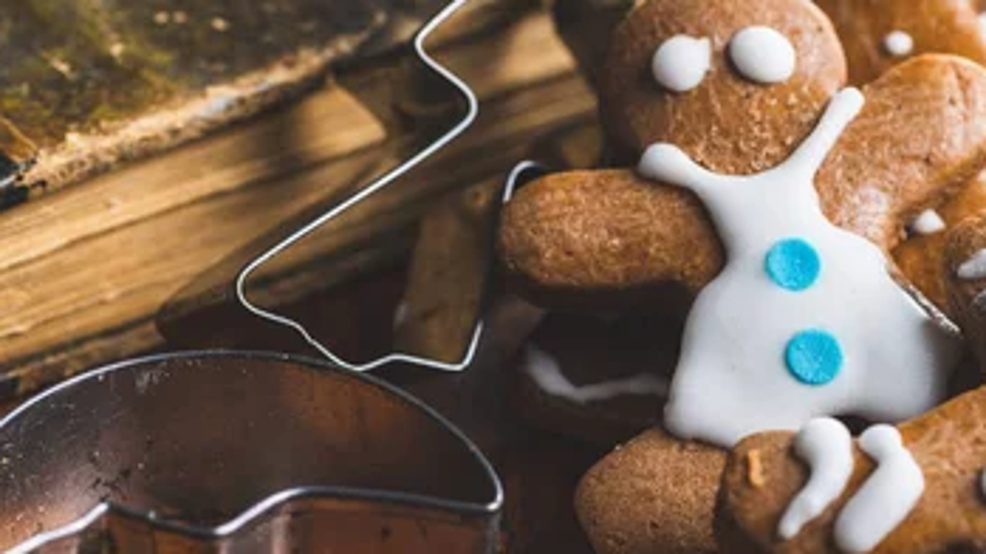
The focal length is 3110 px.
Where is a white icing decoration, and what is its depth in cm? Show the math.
Pixel: (769, 315)
Edges: (679, 148), (837, 414)
Span in the image = √((837 − 679)² + (414 − 148)²) = 309 px
Real span ≈ 3.5 cm
Distance from the camera = focal length × real span / span in the image = 3110 × 3.5 / 309 = 35.2 cm
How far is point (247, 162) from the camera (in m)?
0.390
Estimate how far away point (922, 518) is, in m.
0.328
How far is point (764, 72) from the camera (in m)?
0.361
